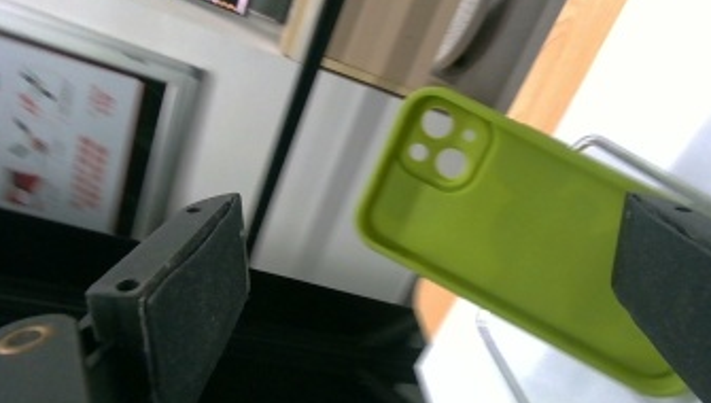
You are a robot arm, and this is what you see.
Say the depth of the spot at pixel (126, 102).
That's 1205 millimeters.
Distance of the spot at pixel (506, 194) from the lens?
About 189 millimeters from the camera.
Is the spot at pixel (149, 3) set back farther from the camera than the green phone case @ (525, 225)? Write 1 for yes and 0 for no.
1
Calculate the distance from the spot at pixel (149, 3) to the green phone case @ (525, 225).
Somewhere around 1265 millimeters.
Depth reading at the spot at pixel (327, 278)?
It's 1580 millimeters away.
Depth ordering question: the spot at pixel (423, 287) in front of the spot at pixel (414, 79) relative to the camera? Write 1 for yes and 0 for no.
1
